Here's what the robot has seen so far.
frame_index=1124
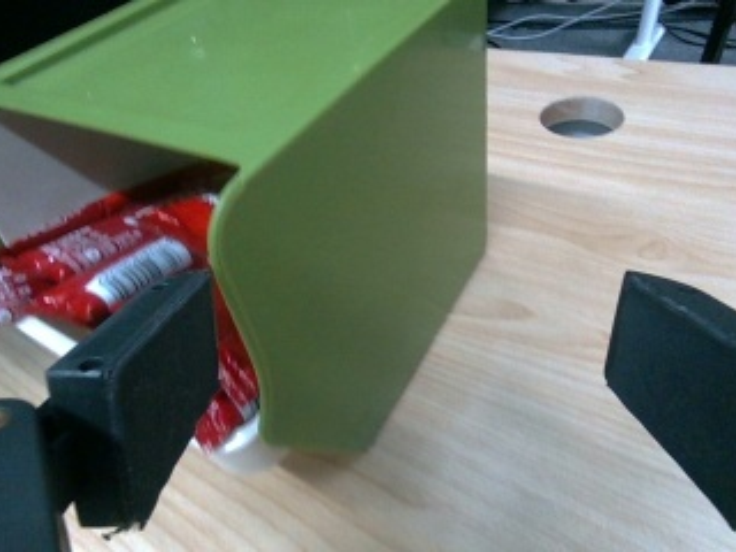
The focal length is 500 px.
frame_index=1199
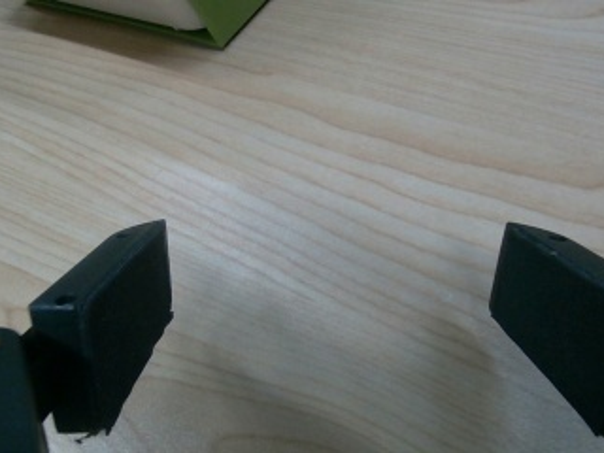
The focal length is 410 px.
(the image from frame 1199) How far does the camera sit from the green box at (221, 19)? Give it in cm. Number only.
18
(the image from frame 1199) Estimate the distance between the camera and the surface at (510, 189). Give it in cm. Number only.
13
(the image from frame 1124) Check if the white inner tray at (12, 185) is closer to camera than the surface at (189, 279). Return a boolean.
False
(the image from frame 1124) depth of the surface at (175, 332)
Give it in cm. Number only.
8
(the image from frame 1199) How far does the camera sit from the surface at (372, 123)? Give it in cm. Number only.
16
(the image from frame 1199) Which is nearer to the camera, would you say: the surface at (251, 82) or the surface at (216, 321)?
surface at (216, 321)
